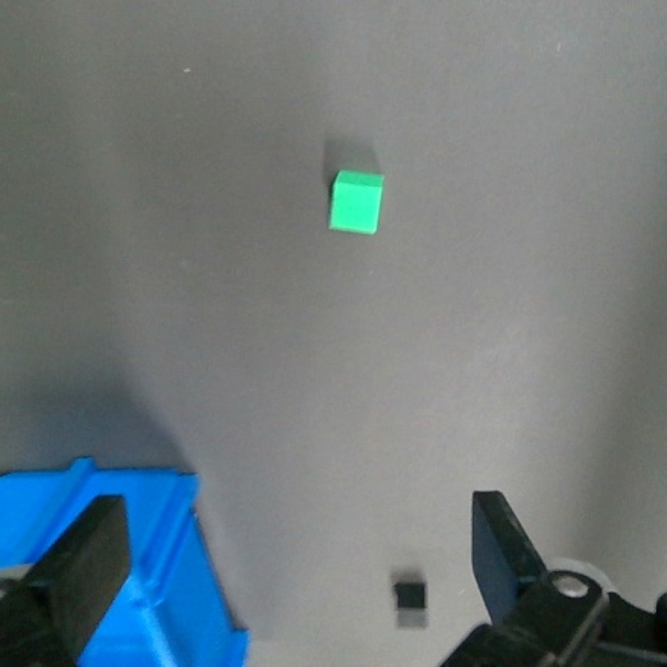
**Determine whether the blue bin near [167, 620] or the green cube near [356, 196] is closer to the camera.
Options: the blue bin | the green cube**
the green cube

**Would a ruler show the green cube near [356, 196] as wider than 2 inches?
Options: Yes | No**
No

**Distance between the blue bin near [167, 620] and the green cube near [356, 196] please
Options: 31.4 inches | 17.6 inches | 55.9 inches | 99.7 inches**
17.6 inches

